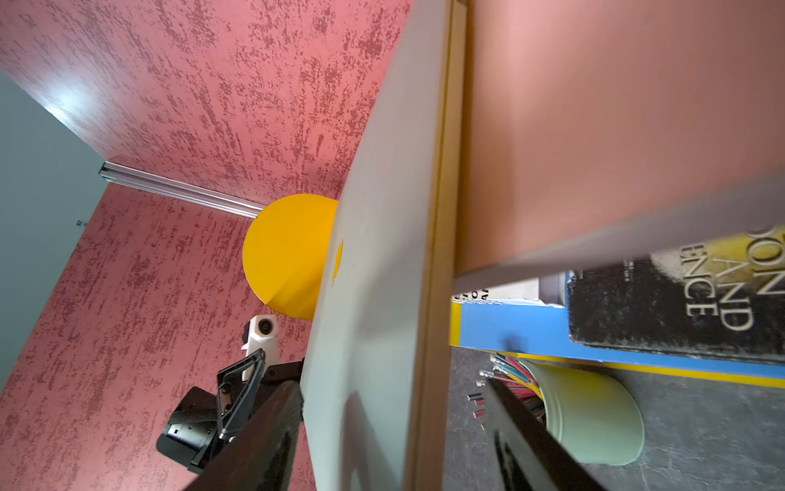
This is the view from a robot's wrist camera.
left/right + up/down from the tool axis to the green pencil cup
Roughly is fine. Spell it out.
Answer: Right: two hundred forty-five millimetres, down: two hundred thirty-two millimetres
left or right for the black book
Answer: Right
Along the viewing direction, how far away is the green pencil cup? Roughly is fine. Spell it out.
Answer: Three hundred twenty-eight millimetres
